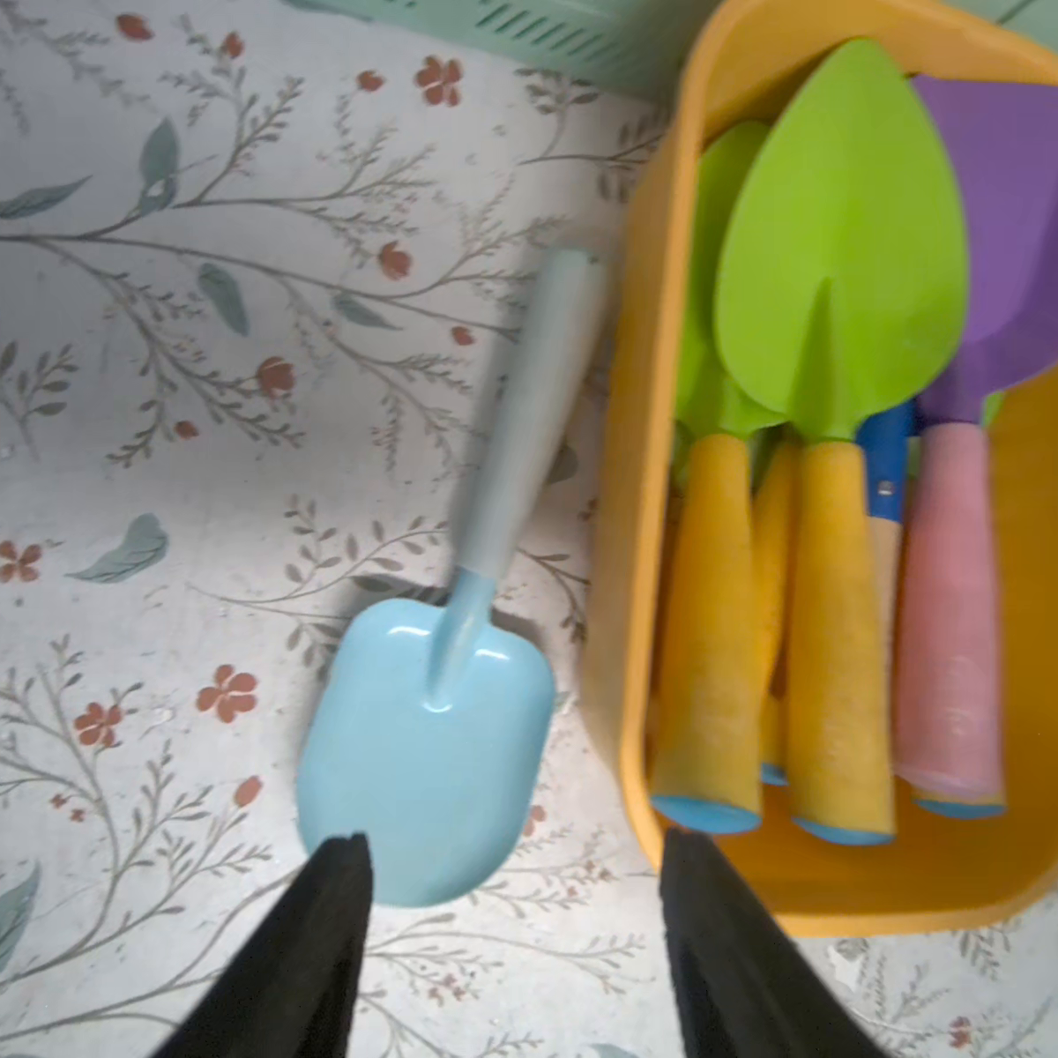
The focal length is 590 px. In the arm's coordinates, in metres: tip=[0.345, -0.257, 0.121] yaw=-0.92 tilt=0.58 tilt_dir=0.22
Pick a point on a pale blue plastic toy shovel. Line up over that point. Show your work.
Pale blue plastic toy shovel: pixel (423, 747)
Where the gripper would land: (424, 707)
Gap right in the image ≈ 0.000 m
Gap up in the image ≈ -0.012 m
Image right, in the arm's axes = (cos(yaw), sin(yaw)) = (cos(-0.92), sin(-0.92)) = (0.606, -0.796)
Image up, in the arm's axes = (-sin(yaw), cos(yaw)) = (0.796, 0.606)
Move = gap right × image right + gap up × image up = 0.000 × (0.606, -0.796) + (-0.012) × (0.796, 0.606) = (-0.010, -0.007) m
Target = tip + move = (0.345, -0.257) + (-0.010, -0.007) = (0.335, -0.264) m
Distance to move = √((-0.010)² + (-0.007)²) = 0.012 m
Lined up already (within 0.02 m)? 0.012 < 0.02, so yes
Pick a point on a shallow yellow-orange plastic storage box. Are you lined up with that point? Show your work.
Shallow yellow-orange plastic storage box: pixel (952, 875)
Where the gripper would land: (424, 707)
Gap right in the image ≈ 0.155 m
Gap up in the image ≈ -0.046 m
Image right, in the arm's axes = (cos(yaw), sin(yaw)) = (cos(-0.92), sin(-0.92)) = (0.606, -0.796)
Image up, in the arm's axes = (-sin(yaw), cos(yaw)) = (0.796, 0.606)
Move = gap right × image right + gap up × image up = 0.155 × (0.606, -0.796) + (-0.046) × (0.796, 0.606) = (0.057, -0.151) m
Target = tip + move = (0.345, -0.257) + (0.057, -0.151) = (0.402, -0.408) m
Distance to move = √(0.057² + (-0.151)²) = 0.161 m
Lined up (within 0.02 m)? 0.161 ≥ 0.02, so no
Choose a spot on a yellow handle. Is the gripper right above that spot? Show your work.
Yellow handle: pixel (835, 641)
Where the gripper would land: (424, 707)
Gap right in the image ≈ 0.107 m
Gap up in the image ≈ 0.023 m
Image right, in the arm's axes = (cos(yaw), sin(yaw)) = (cos(-0.92), sin(-0.92)) = (0.606, -0.796)
Image up, in the arm's axes = (-sin(yaw), cos(yaw)) = (0.796, 0.606)
Move = gap right × image right + gap up × image up = 0.107 × (0.606, -0.796) + 0.023 × (0.796, 0.606) = (0.083, -0.071) m
Target = tip + move = (0.345, -0.257) + (0.083, -0.071) = (0.428, -0.328) m
Distance to move = √(0.083² + (-0.071)²) = 0.109 m
Lined up (within 0.02 m)? 0.109 ≥ 0.02, so no
